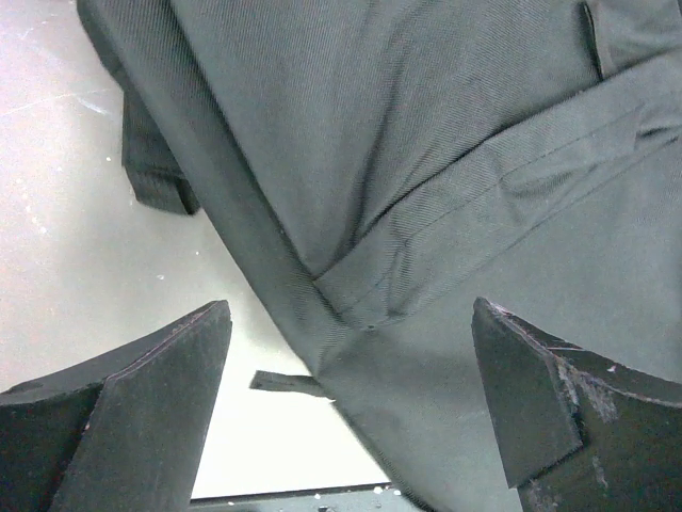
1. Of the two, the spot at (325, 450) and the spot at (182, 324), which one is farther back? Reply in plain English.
Depth comparison of the spot at (325, 450) and the spot at (182, 324): the farther is the spot at (325, 450).
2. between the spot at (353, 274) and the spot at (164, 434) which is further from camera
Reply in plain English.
In terms of distance to the camera, between the spot at (353, 274) and the spot at (164, 434) the larger belongs to the spot at (353, 274).
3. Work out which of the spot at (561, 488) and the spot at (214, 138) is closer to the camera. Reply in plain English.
The nearer to the camera, of the spot at (561, 488) and the spot at (214, 138), is the spot at (561, 488).
